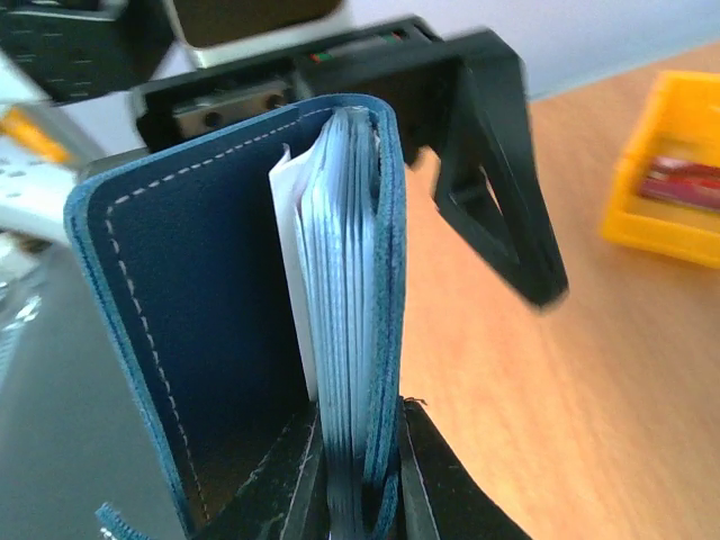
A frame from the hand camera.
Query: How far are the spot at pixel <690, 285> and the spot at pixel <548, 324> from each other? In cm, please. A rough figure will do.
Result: Somewhere around 13 centimeters.
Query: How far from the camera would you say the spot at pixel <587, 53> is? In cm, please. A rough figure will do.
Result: The spot at pixel <587, 53> sits about 62 centimeters away.
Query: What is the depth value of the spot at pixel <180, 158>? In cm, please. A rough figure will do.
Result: That's 8 centimeters.
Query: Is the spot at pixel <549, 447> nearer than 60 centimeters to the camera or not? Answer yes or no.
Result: yes
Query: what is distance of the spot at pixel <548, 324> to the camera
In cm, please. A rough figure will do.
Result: Close to 41 centimeters.
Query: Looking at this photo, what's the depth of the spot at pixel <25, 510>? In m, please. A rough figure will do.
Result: Roughly 0.48 meters.
